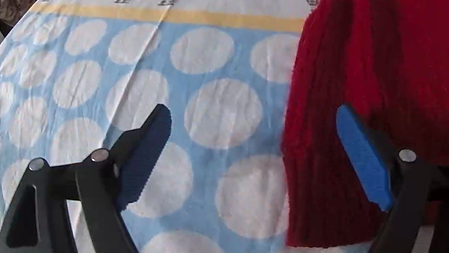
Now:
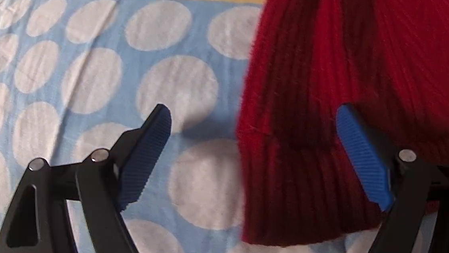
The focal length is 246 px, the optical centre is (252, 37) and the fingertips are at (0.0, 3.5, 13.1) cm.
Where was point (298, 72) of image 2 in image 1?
[335, 93]
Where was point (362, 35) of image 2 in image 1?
[389, 58]
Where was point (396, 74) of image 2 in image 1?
[421, 93]
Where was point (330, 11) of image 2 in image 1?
[360, 36]
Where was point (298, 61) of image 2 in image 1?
[335, 83]
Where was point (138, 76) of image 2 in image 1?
[185, 97]
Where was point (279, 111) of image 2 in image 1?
[319, 128]
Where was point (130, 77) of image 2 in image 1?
[177, 98]
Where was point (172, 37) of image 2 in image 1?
[216, 62]
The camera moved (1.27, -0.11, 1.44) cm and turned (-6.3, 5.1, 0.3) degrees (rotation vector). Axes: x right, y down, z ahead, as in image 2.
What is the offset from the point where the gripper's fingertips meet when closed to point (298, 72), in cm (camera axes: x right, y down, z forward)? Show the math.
Match in image 1: (335, 93)
Lens distortion: too large to triangulate
Depth by eye ≈ 13.7 cm
Right of the camera = (x − centre x) × depth / focal length = (298 − 252) × 13.7 / 246 = 2.6 cm
Down from the camera = (y − centre y) × depth / focal length = (72 − 37) × 13.7 / 246 = 1.9 cm
Offset = (right, down, depth) − fingertips = (2.6, 1.9, 13.7) − (0.0, 3.5, 13.1) = (2.6, -1.6, 0.6) cm
Between the fingers? maybe
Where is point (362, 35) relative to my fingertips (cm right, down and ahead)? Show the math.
Match in image 1: (389, 58)
Lens distortion: too large to triangulate
Depth by eye ≈ 15.9 cm
Right of the camera ≈ 7.6 cm
Down from the camera ≈ -0.2 cm
Offset = (right, down, depth) − fingertips = (7.6, -0.2, 15.9) − (0.0, 3.5, 13.1) = (7.6, -3.7, 2.8) cm
Between the fingers? no
